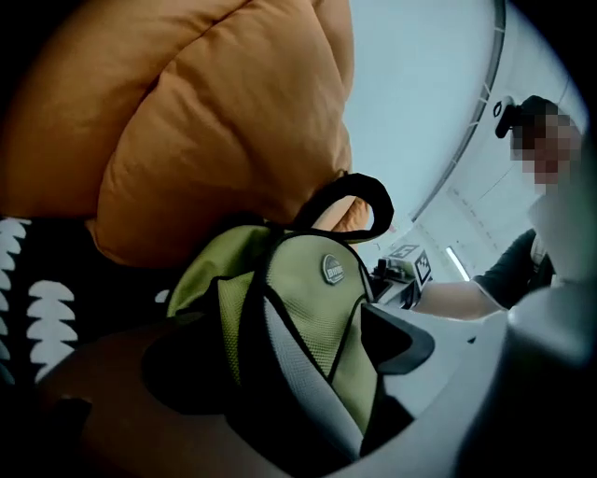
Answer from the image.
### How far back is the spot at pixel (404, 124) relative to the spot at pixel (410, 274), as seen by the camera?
9.6 inches

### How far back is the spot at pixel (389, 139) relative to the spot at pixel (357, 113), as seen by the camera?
6.4 inches

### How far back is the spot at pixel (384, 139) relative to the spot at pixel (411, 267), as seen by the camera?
11.3 inches

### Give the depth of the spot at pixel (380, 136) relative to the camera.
18.7 inches

